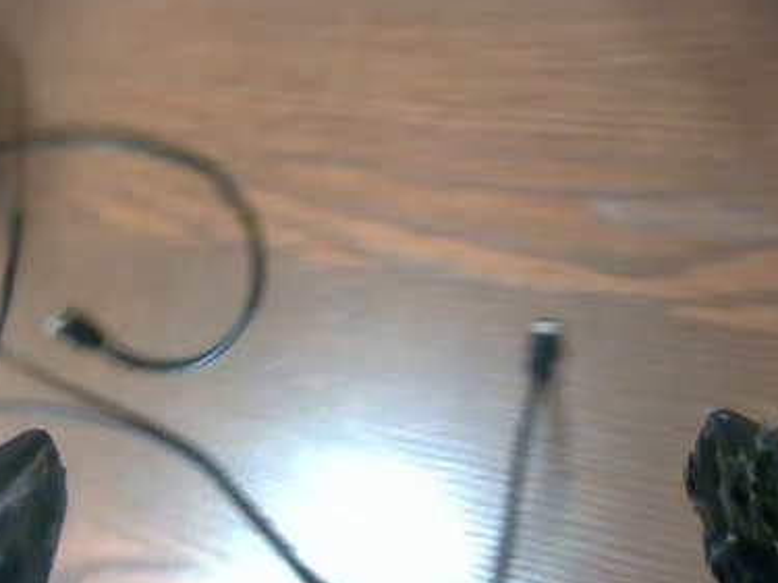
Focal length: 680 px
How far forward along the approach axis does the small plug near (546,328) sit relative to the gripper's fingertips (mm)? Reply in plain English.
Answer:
About 206 mm.
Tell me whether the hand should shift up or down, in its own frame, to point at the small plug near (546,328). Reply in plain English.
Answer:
In the end effector's frame, pointing straight at the small plug near (546,328) requires the gripper to move down.
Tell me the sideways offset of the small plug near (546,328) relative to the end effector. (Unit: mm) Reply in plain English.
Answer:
For the small plug near (546,328): 88 mm to the right.
